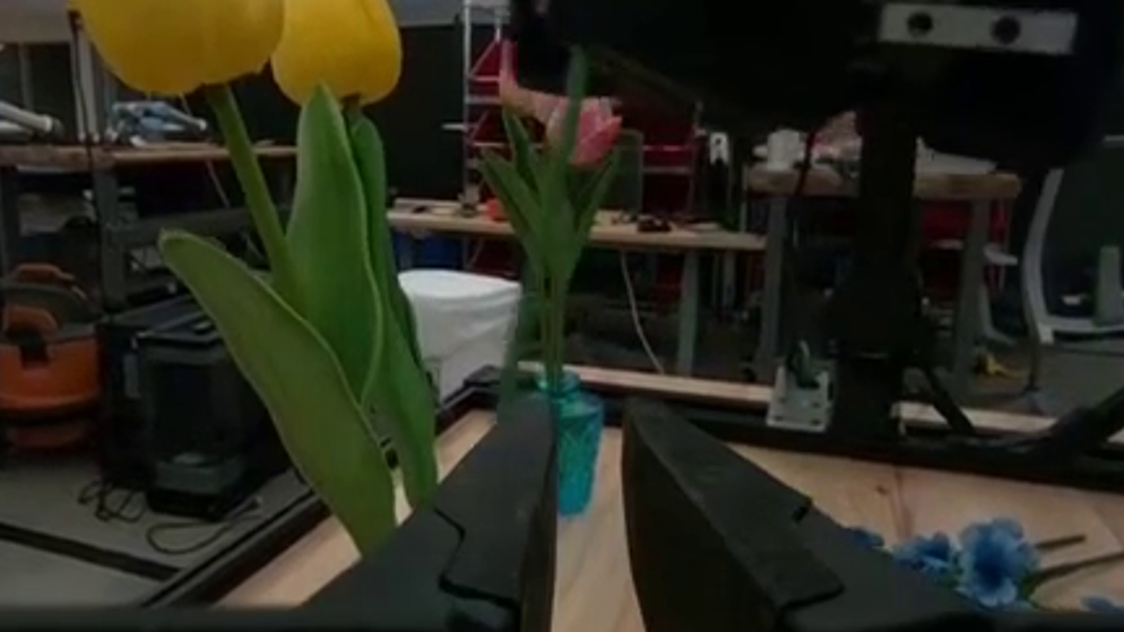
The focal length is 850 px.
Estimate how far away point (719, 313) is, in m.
3.21
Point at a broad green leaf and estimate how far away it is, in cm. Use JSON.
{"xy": [342, 305], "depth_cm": 18.0}
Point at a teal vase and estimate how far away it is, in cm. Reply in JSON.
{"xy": [578, 485], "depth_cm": 62.9}
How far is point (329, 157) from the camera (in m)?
0.18
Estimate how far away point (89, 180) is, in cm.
320.5
